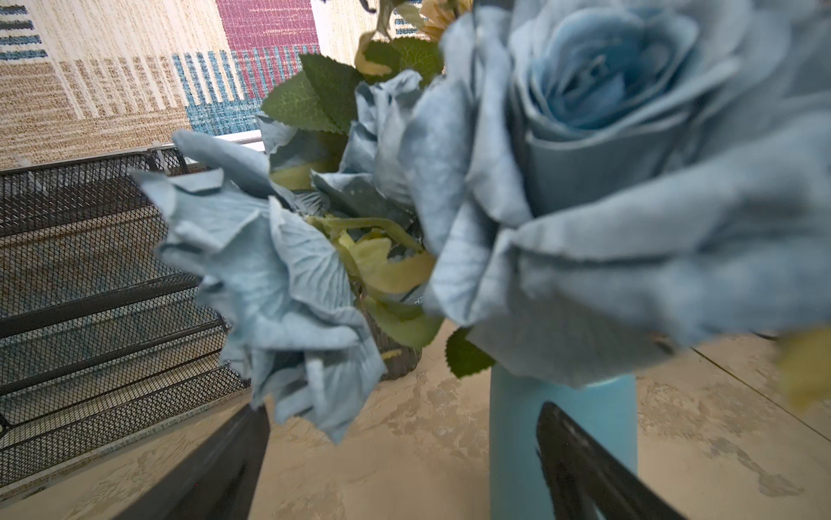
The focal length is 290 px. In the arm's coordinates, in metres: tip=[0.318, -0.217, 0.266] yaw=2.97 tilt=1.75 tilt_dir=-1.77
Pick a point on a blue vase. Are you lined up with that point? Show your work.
Blue vase: at (601, 405)
Where the gripper would land, going straight down: (402, 417)
Error right in the picture ~ 0.090 m
Error up in the picture ~ 0.037 m
Picture right, in the arm's axes = (cos(yaw), sin(yaw)) = (cos(2.97), sin(2.97)) = (-0.985, 0.171)
Picture up, in the arm's axes = (-sin(yaw), cos(yaw)) = (-0.171, -0.985)
Move = error right * picture right + error up * picture up = 0.090 * (-0.985, 0.171) + 0.037 * (-0.171, -0.985) = (-0.095, -0.021) m
Goal = tip + move = (0.318, -0.217) + (-0.095, -0.021) = (0.223, -0.238) m
Length of the move = sqrt((-0.095)**2 + (-0.021)**2) = 0.097 m
Lined up (within 0.02 m)? 0.097 >= 0.02, so no
